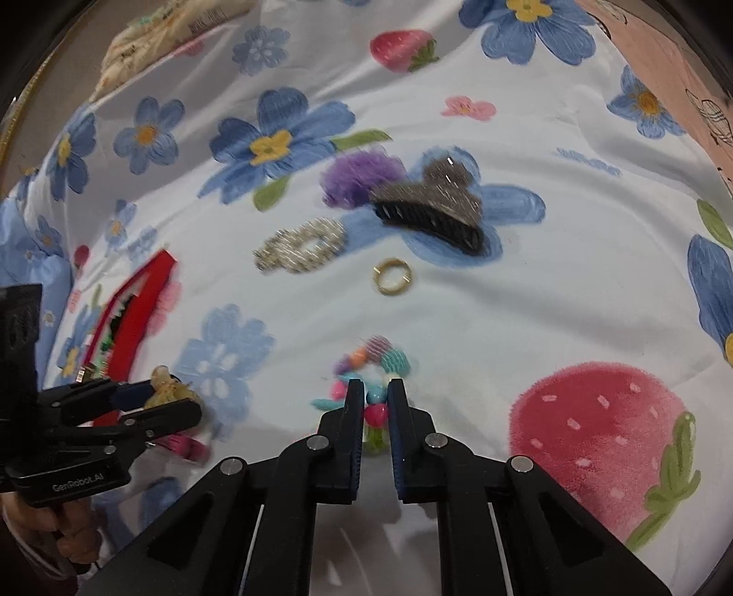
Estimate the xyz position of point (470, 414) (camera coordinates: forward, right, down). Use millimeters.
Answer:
(120, 45, 46)

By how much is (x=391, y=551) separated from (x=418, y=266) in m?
0.158

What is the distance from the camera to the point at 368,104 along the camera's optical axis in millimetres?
357

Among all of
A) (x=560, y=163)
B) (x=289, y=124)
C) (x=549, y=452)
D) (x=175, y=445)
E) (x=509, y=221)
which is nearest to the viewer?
(x=549, y=452)

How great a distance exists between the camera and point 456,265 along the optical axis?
0.549 ft

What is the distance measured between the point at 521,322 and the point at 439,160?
12.9 cm

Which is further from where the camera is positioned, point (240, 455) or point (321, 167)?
point (321, 167)

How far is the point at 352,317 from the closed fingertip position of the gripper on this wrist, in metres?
0.056

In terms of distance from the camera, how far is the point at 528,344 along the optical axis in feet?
0.428

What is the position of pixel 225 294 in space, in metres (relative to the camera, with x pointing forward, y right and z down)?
(0.227, -0.131, -0.018)

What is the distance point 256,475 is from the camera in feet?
0.210

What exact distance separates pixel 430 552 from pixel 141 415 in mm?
161

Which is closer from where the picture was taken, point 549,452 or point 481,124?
point 549,452

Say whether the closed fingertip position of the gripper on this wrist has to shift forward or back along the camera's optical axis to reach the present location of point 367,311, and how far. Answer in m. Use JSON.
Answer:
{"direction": "forward", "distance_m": 0.042}

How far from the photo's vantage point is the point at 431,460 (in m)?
0.070

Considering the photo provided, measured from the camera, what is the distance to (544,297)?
14.0cm

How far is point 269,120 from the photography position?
389mm

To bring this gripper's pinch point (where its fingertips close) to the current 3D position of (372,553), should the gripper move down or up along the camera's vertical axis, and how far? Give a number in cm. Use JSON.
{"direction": "down", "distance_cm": 6.6}

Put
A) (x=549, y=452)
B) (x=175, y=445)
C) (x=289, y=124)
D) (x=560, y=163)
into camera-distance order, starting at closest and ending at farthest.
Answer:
(x=549, y=452), (x=175, y=445), (x=560, y=163), (x=289, y=124)

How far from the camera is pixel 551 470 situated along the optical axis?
3.50 inches

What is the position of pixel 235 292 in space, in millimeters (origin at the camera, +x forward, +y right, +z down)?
(222, -118, -19)

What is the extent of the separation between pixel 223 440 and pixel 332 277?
5.23 inches

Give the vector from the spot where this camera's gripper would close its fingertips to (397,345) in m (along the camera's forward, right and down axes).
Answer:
(0.023, 0.012, -0.020)

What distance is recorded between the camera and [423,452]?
7.3 cm

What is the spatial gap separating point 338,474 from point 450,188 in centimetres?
17.5

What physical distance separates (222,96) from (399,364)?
0.550 m

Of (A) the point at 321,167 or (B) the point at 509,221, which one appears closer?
(B) the point at 509,221
